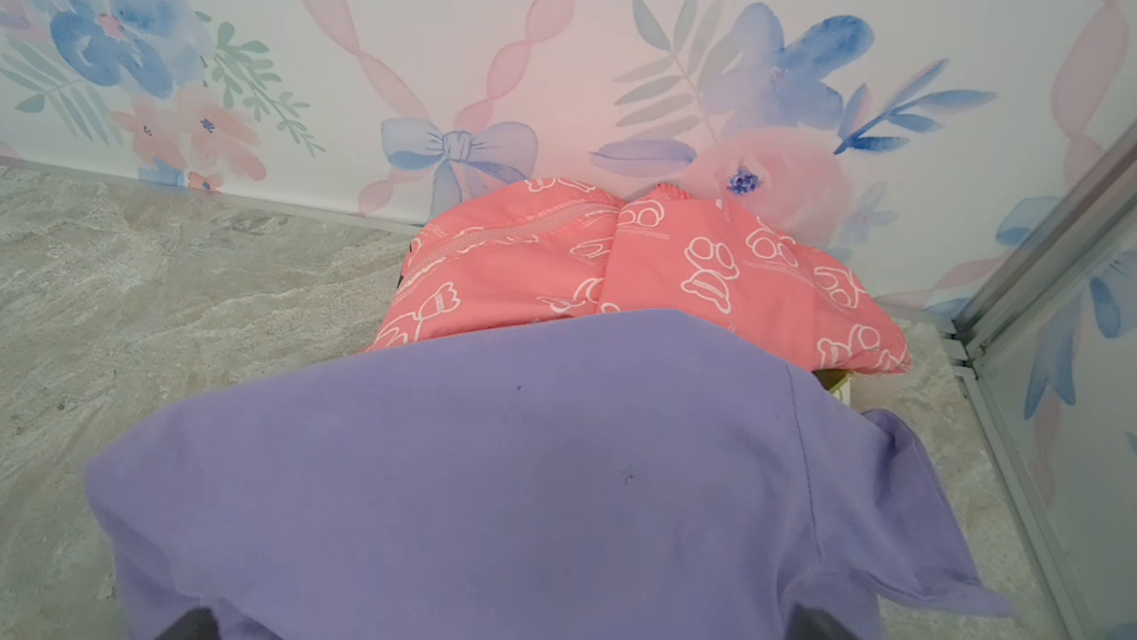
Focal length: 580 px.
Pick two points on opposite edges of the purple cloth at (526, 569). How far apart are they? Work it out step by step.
Actual size ~ 45.9 cm
Edges: (116, 569), (976, 569)
Size in pixels = 976 - 116 = 860 px
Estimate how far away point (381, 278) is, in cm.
52.0
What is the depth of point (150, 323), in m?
0.474
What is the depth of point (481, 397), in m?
0.289
